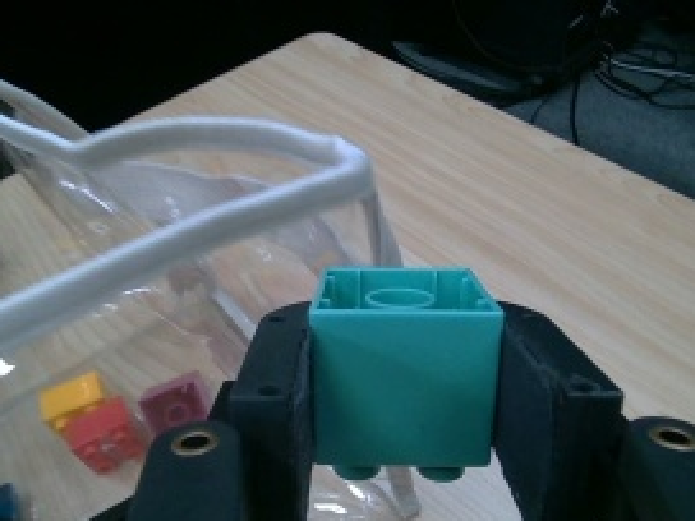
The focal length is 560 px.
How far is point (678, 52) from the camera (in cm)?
178.0
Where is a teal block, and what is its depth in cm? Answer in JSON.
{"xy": [407, 323], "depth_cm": 8.4}
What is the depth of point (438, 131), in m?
0.489
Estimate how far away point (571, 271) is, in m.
0.379
